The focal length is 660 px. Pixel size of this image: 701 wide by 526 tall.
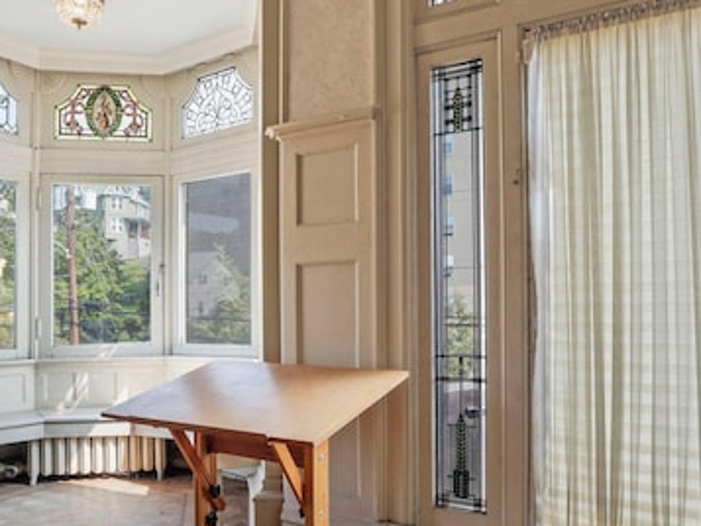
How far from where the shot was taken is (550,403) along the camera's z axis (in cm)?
276

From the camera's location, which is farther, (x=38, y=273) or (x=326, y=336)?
(x=38, y=273)

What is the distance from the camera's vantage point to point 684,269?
8.24 ft

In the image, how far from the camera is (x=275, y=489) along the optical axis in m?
3.43

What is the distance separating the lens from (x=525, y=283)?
2.85 meters

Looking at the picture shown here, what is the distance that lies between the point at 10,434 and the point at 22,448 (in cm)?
54

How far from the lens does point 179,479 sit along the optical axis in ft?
17.0

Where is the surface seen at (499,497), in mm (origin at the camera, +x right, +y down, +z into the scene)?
(659, 1037, 2839)

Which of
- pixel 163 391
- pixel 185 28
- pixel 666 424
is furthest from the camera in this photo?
pixel 185 28

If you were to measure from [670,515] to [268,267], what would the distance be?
2190mm

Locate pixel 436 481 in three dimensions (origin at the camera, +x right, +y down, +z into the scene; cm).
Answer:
(41, 103, 303)

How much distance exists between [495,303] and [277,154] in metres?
1.44

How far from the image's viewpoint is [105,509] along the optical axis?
4349 mm

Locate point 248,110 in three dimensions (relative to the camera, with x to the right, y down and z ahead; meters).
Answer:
(-0.79, -1.17, 5.22)

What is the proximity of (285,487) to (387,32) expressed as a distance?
2.31m

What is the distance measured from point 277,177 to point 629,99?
69.2 inches

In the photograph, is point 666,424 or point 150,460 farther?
point 150,460

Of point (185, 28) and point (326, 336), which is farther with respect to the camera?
point (185, 28)

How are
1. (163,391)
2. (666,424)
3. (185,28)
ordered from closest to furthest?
(666,424)
(163,391)
(185,28)

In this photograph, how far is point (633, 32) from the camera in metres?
2.67

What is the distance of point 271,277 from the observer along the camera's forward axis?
3522 mm

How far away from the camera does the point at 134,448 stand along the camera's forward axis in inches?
206

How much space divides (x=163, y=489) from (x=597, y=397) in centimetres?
348
